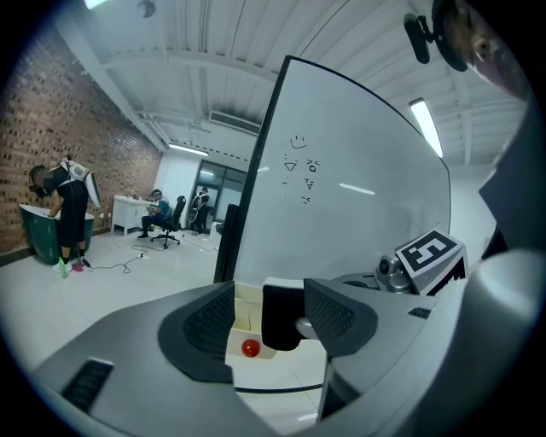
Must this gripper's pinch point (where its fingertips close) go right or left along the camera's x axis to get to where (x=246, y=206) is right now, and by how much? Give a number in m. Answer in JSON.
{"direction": "left", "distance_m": 0.061}

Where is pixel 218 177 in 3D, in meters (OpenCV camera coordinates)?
(-1.502, -1.088, 3.434)

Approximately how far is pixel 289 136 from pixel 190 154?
429.2cm

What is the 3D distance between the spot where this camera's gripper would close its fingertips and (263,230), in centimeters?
16.5

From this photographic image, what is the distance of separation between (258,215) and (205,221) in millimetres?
3676

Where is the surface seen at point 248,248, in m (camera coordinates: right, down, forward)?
(-0.049, 0.070, 0.268)

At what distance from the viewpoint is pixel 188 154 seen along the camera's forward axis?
10.862 ft

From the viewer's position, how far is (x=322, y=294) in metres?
0.067

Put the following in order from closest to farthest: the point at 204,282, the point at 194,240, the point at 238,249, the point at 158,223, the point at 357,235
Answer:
the point at 238,249 → the point at 357,235 → the point at 204,282 → the point at 158,223 → the point at 194,240

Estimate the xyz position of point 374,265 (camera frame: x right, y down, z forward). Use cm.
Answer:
(29.9, 14.3, 30.5)

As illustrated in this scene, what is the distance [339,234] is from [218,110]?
9.870 ft

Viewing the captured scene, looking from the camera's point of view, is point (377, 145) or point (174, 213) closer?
point (377, 145)

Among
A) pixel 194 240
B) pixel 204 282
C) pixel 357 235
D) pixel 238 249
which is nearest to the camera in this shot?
pixel 238 249

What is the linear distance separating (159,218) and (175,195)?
1132 millimetres

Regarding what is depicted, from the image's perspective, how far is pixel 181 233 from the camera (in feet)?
10.863

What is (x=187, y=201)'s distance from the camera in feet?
10.956

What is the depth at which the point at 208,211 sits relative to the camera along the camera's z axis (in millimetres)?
3433

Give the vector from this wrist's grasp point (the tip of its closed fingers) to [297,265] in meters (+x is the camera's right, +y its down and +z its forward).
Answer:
(0.050, 0.060, 0.170)

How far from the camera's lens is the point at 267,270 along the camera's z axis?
272mm

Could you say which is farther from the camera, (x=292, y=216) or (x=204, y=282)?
(x=204, y=282)

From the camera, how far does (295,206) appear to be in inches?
10.95

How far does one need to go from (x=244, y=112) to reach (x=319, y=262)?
282.9 cm

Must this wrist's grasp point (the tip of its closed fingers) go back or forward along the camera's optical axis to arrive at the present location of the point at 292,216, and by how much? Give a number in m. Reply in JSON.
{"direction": "forward", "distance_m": 0.168}

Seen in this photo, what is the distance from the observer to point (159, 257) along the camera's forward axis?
183.7 cm

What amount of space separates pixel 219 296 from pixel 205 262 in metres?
2.685

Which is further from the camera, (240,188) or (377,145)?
(240,188)

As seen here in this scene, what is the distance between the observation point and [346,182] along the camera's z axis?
292 mm
